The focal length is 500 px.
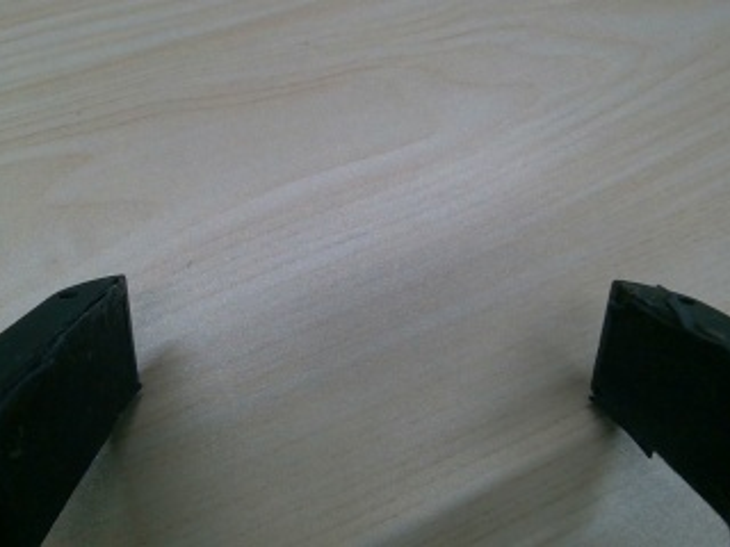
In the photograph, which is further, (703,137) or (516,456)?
(703,137)

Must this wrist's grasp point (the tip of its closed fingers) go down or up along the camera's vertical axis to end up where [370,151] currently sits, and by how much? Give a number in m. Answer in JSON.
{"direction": "up", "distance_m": 0.039}

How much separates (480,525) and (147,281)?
85 mm

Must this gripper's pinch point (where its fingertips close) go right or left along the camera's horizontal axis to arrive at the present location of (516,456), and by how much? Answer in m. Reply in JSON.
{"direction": "right", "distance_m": 0.030}

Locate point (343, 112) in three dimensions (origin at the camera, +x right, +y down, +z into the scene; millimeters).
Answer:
(-6, -44, 135)

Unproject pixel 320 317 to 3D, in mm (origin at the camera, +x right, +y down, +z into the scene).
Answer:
(-10, 10, 109)

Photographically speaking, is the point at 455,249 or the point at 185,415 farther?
the point at 455,249

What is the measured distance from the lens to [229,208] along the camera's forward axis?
4.69 inches

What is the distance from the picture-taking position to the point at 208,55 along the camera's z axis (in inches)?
5.59

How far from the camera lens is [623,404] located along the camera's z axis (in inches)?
3.45

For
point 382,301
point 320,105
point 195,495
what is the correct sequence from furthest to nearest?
point 320,105, point 382,301, point 195,495

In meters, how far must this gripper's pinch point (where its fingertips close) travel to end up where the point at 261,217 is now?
0.033

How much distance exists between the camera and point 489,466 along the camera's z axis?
9.8cm

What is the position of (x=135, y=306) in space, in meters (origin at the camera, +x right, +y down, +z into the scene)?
(-0.051, 0.007, 0.106)

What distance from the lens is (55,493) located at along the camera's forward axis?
0.212 ft

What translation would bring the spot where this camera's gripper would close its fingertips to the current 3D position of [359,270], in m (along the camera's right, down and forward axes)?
(-0.001, -0.008, 0.001)

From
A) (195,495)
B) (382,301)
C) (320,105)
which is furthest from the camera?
(320,105)

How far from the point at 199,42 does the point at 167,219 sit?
0.063 m

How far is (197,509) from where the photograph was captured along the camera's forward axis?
0.090 m

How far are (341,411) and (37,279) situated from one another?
75mm

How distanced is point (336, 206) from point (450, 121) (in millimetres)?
42

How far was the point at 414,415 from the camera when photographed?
10.1 centimetres

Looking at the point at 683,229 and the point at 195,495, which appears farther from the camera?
the point at 683,229

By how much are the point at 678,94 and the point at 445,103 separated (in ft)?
0.218

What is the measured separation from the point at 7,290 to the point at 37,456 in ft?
0.205

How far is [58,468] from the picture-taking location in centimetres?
6.5

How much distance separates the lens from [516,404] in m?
0.104
